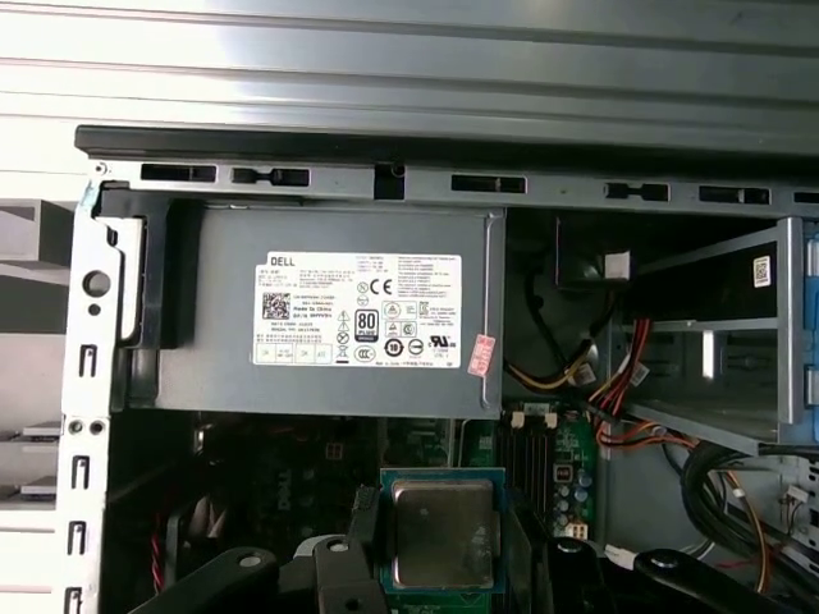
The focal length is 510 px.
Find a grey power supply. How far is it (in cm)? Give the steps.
Position in the image: (333, 307)
Edges: (196, 305), (500, 313)
Span in pixels = √((500 − 196)² + (313 − 305)²) = 304 px
True span ≈ 11.4 cm
Depth = focal length × true span ÷ span in pixels = 510 × 11.4 ÷ 304 = 19.1 cm
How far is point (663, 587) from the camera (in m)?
0.097
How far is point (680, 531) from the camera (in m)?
0.342
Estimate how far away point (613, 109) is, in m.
0.360
